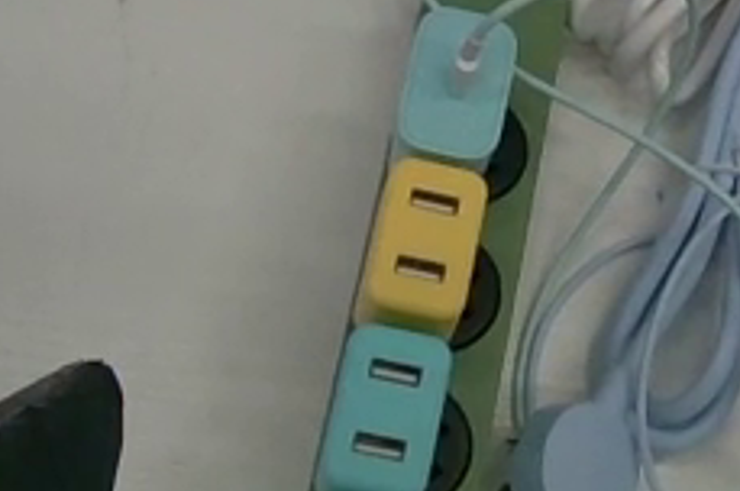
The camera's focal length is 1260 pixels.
1 cm of clearance, enough for the yellow plug at (x=428, y=227)? True or false? -> False.
Any idea how far the yellow plug at (x=428, y=227) is from the teal plug at (x=379, y=431), in cm? -> 5.2
In the real world, how long is the yellow plug at (x=428, y=227), in cm? -> 4.2
